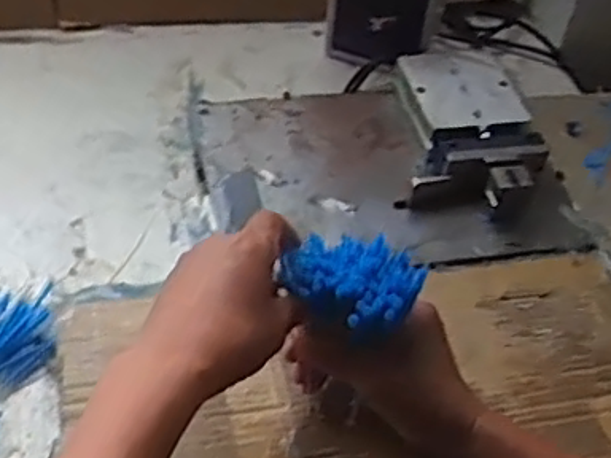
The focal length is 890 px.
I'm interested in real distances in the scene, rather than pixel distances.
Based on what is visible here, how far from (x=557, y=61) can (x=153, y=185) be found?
486 mm

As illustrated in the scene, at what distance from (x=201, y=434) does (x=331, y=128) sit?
360 millimetres

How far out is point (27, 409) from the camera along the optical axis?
2.044ft

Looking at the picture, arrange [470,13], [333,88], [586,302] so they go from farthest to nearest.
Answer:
[470,13], [333,88], [586,302]

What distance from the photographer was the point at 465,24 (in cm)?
106.3

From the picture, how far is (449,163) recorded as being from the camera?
78.7cm

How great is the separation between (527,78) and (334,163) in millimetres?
255

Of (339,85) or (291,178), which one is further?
(339,85)

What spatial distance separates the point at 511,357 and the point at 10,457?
374 millimetres

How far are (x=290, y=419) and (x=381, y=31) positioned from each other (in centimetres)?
46.2

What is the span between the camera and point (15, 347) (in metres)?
0.65

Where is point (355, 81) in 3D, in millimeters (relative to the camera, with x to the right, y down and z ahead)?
(53, -155, 933)

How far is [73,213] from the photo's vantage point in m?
0.78

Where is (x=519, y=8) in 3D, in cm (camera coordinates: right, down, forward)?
(26.0, -26.8, 108.2)

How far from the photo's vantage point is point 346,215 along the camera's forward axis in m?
0.78

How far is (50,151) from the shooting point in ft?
2.64

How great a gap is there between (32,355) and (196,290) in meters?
0.22

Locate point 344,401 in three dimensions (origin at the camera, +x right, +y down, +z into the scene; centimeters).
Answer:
(2.8, 12.3, 62.9)

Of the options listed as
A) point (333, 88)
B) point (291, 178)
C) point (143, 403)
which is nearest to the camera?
point (143, 403)

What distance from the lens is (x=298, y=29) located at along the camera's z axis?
99.2 cm

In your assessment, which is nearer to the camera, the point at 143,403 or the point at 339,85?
the point at 143,403

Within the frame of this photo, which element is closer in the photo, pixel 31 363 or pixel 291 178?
pixel 31 363

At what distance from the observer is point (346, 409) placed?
0.63 metres
